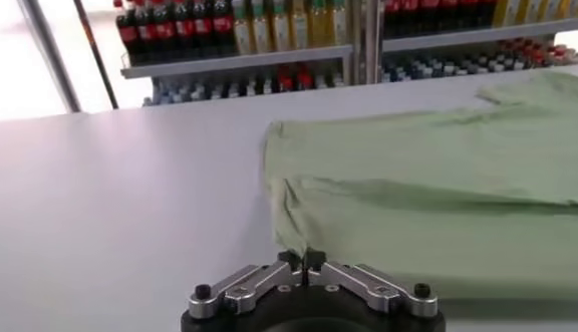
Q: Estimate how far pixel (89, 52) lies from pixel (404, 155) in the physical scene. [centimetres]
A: 200.6 cm
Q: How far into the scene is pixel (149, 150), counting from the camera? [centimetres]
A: 45.8 cm
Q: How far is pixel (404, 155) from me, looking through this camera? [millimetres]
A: 382 mm
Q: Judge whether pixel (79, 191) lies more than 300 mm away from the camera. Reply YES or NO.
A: YES
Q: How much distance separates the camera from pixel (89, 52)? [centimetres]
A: 182.6 cm
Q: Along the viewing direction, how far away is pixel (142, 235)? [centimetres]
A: 30.8 cm
